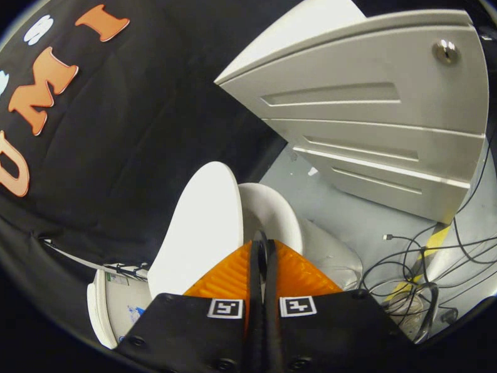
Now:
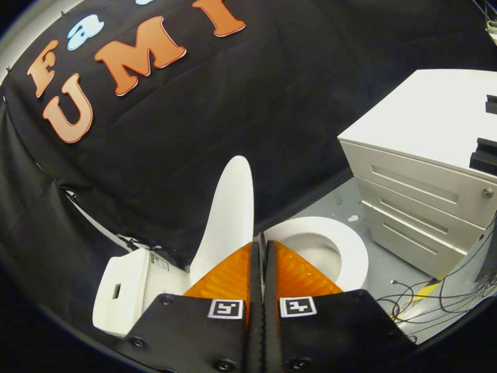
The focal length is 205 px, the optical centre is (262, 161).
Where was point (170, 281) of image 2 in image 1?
[130, 297]
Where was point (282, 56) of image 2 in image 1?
[171, 34]
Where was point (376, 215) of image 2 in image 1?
[320, 160]
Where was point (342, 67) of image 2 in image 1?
[241, 23]
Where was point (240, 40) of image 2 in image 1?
[127, 36]
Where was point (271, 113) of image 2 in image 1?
[180, 92]
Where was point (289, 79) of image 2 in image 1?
[186, 53]
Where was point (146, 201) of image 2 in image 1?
[108, 223]
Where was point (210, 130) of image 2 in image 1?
[128, 132]
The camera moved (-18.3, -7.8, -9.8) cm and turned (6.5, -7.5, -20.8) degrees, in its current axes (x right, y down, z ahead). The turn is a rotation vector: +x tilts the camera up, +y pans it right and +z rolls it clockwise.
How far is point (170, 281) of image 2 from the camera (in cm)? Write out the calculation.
Same point in image 1: (130, 297)
Lens distortion: too large to triangulate
Depth ≈ 45.4 cm
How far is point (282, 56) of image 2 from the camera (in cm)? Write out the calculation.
Same point in image 1: (171, 34)
Lens distortion: too large to triangulate
Depth ≈ 96.9 cm
